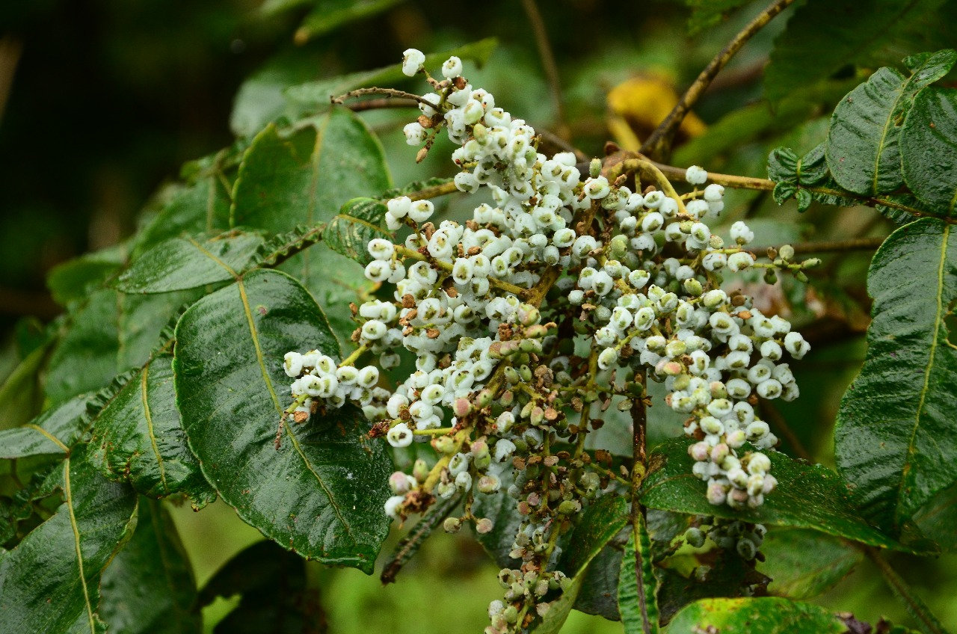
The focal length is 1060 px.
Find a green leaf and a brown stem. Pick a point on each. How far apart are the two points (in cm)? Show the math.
Green leaf: pixel (248, 415), depth ≈ 36.7 cm
Brown stem: pixel (383, 93), depth ≈ 35.9 cm
Offset in the image plane ≈ 12.0 cm
Depth offset = 36.7 - 35.9 = 0.8 cm
Distance = √(offset in the image plane² + depth offset²) = √(12.0² + 0.8²) = 12.0 cm
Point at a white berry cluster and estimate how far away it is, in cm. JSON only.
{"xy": [329, 383], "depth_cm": 34.8}
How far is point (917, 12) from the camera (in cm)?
43.5
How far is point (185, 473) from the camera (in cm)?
37.1
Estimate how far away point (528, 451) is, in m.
0.343
